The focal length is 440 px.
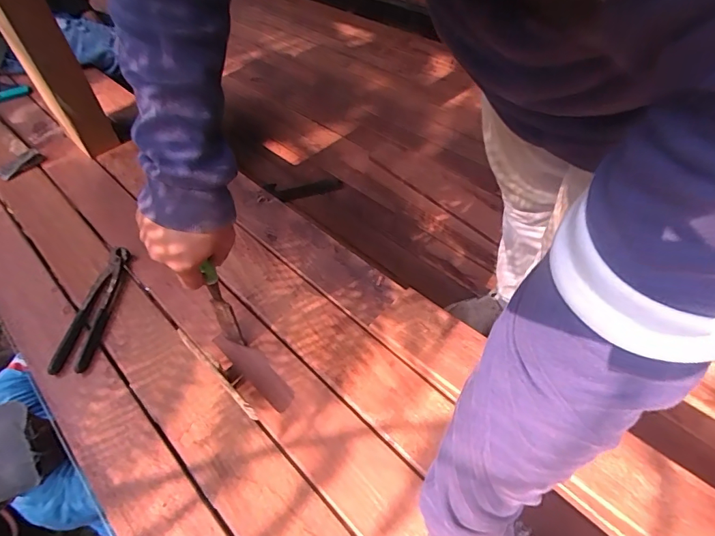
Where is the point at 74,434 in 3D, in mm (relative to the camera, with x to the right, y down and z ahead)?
(-346, 203, 540)

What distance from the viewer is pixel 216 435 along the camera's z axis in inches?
20.86

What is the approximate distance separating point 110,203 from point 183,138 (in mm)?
561

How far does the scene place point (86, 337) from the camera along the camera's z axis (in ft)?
2.023

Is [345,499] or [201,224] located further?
[345,499]

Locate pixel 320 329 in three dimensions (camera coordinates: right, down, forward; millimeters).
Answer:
(-51, 85, 620)

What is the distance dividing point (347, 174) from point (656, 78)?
4.114ft

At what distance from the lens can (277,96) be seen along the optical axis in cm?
172.6

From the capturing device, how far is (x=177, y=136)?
38.3cm

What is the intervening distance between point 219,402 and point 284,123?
4.253 feet

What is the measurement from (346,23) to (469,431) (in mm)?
2183

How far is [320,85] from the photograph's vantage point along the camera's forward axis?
1.793m

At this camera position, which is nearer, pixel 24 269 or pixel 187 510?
pixel 187 510

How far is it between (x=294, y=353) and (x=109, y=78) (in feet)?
3.298

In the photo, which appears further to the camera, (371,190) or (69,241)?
(371,190)

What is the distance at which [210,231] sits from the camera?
0.426 metres

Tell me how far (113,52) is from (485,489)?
4.493 feet

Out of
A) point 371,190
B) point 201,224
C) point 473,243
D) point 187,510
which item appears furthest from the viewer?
point 371,190

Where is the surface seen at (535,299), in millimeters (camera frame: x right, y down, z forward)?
(104, 19, 258)

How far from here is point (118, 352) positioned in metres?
0.606

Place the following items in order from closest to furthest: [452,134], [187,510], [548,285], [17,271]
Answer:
[548,285]
[187,510]
[17,271]
[452,134]

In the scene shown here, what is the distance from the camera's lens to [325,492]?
1.589 feet

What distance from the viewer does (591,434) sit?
25.7 centimetres
